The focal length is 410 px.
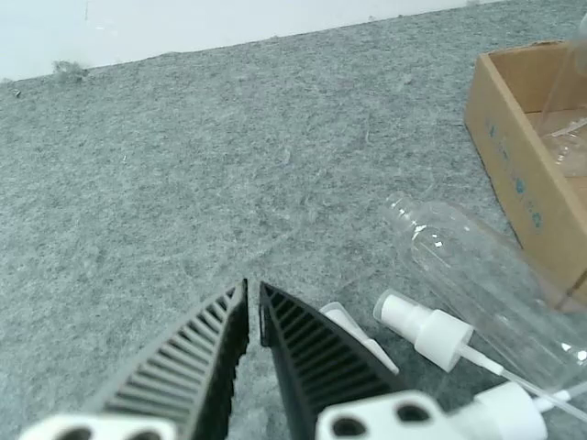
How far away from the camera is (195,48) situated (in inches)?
14.58

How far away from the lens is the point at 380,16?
36.4 cm

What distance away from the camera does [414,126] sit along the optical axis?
0.256m

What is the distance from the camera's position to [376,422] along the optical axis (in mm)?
71

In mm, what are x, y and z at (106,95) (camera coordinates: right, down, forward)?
(-145, -100, 325)

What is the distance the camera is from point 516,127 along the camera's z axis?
0.638 feet

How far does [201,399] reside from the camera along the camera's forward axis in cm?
8.0

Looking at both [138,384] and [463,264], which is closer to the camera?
[138,384]

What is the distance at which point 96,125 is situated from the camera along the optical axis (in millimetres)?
304

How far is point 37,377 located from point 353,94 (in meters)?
0.246

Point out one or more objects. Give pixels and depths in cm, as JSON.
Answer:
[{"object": "bottle", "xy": [477, 276], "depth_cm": 19.6}]

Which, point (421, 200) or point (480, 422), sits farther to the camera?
point (421, 200)

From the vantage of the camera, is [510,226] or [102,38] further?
[102,38]

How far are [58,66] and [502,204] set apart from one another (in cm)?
36.7

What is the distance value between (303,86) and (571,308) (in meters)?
0.214

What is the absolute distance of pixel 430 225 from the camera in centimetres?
21.4

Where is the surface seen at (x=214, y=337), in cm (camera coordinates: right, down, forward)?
(-1.9, 2.7, 9.8)

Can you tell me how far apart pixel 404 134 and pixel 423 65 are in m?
0.071
